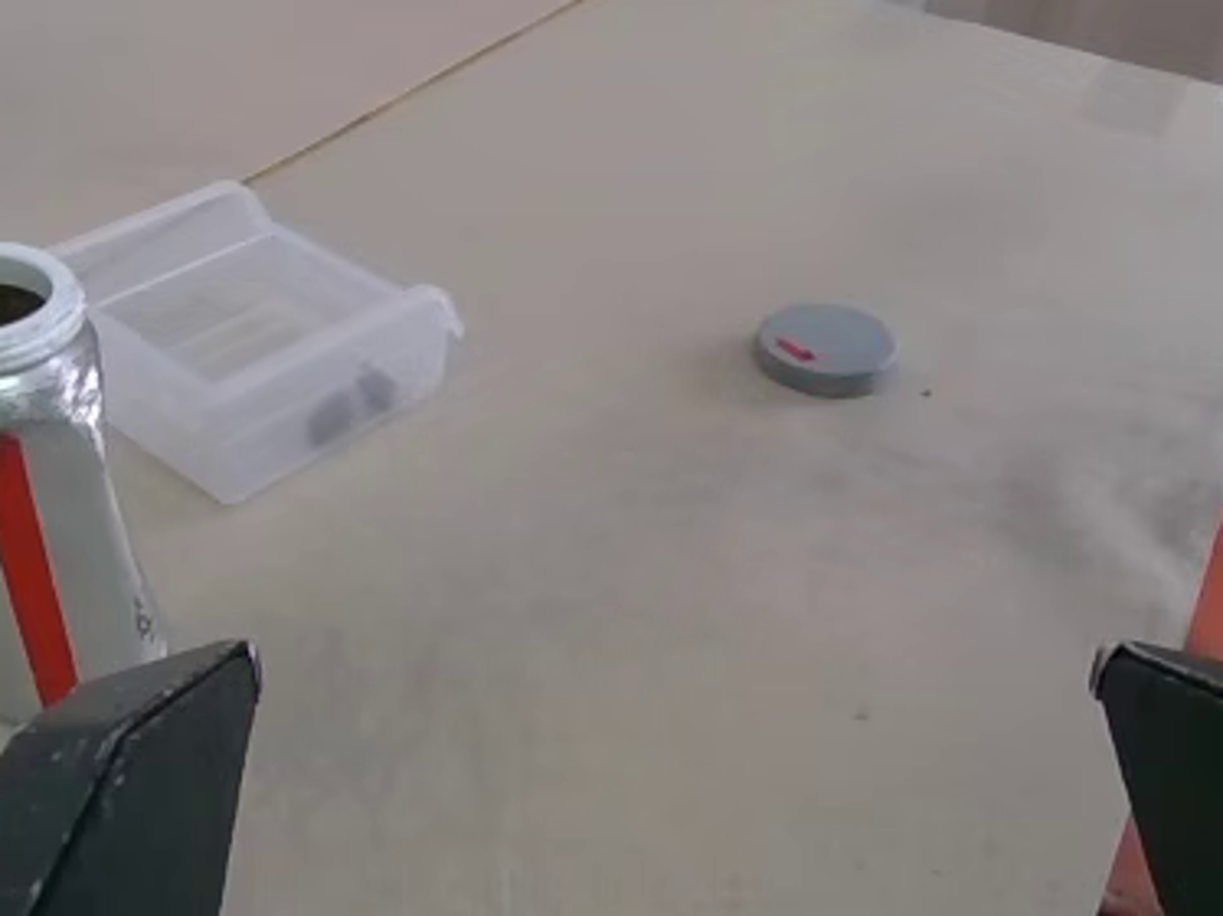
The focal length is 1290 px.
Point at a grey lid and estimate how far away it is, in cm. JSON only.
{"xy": [825, 348], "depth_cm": 43.4}
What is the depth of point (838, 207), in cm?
53.0
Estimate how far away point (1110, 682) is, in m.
0.104
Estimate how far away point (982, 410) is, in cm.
42.8
